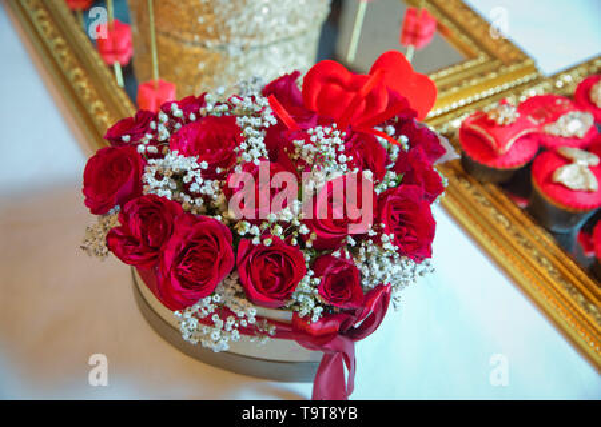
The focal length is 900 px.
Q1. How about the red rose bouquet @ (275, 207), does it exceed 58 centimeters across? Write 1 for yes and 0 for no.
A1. 0

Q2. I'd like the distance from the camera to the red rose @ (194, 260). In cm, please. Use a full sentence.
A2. Measured from the camera, the red rose @ (194, 260) is 64.2 centimeters away.

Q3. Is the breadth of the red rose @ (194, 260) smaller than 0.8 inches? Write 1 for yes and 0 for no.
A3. 0

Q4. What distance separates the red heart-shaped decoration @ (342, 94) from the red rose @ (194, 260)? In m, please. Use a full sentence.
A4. The red rose @ (194, 260) lies at a distance from the red heart-shaped decoration @ (342, 94) of about 0.196 meters.

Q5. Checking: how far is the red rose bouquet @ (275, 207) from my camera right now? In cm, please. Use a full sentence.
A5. The camera is separated from the red rose bouquet @ (275, 207) by 65.6 centimeters.

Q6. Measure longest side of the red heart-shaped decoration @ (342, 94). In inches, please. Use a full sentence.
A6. The actual length of the red heart-shaped decoration @ (342, 94) is close to 2.8 inches.

